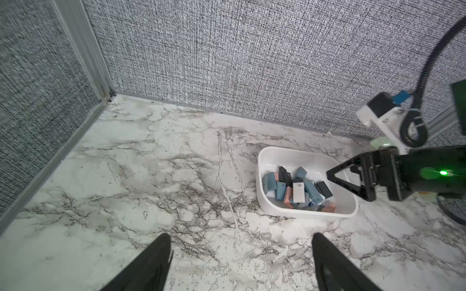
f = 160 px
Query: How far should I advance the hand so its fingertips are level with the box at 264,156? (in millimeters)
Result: 320 millimeters
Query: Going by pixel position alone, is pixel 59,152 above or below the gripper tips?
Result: above
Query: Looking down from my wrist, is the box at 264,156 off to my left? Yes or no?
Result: no
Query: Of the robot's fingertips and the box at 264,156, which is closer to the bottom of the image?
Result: the robot's fingertips
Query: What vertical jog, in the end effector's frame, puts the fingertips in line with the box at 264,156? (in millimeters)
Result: 128 millimeters down
